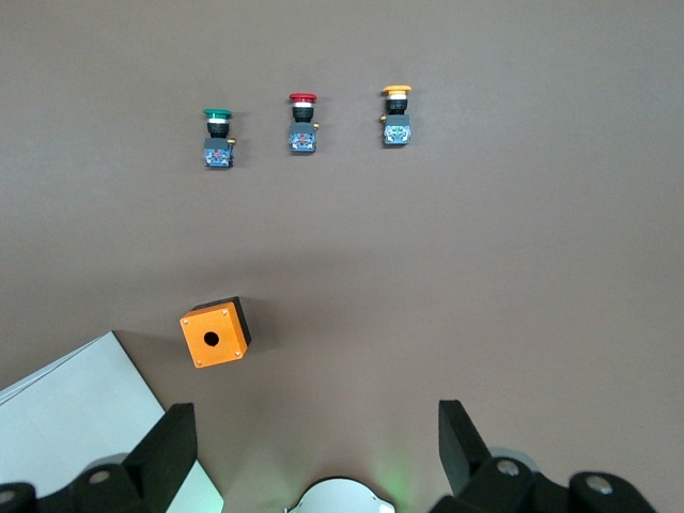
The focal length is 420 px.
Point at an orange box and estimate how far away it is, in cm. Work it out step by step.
Position in the image: (215, 326)
Opposite edges: (207, 303), (224, 361)
Size in the image = sqrt((224 - 207)^2 + (361 - 303)^2) = 60 px
True size: about 8.6 cm
Distance = focal length * true size / size in the image = 420 * 8.6 / 60 = 60.2 cm
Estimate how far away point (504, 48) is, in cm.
56.7
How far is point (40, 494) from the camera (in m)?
0.42
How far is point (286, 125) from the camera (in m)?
0.59
